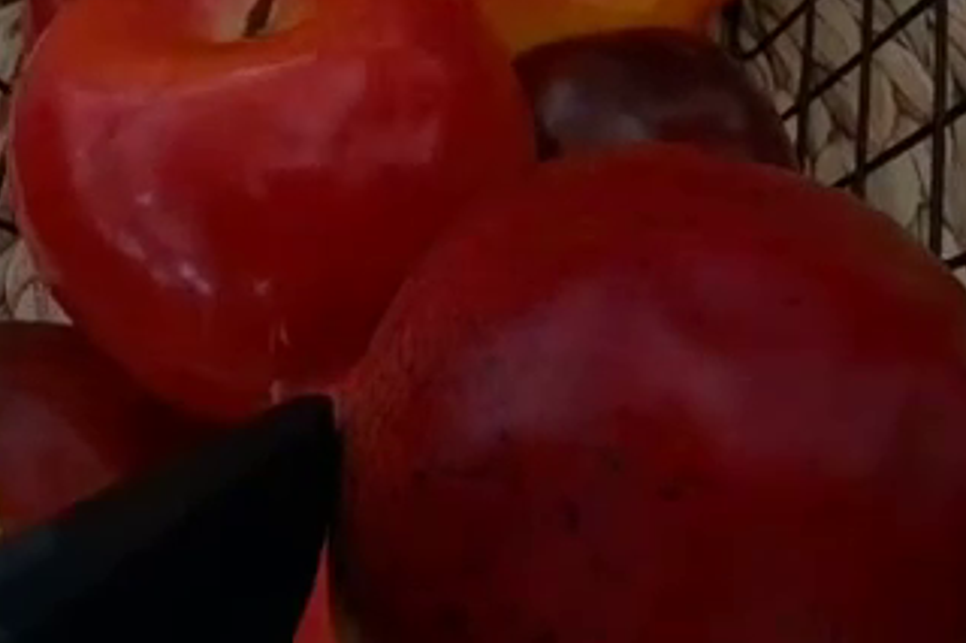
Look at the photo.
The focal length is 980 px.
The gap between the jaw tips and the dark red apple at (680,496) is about 2.3 cm.
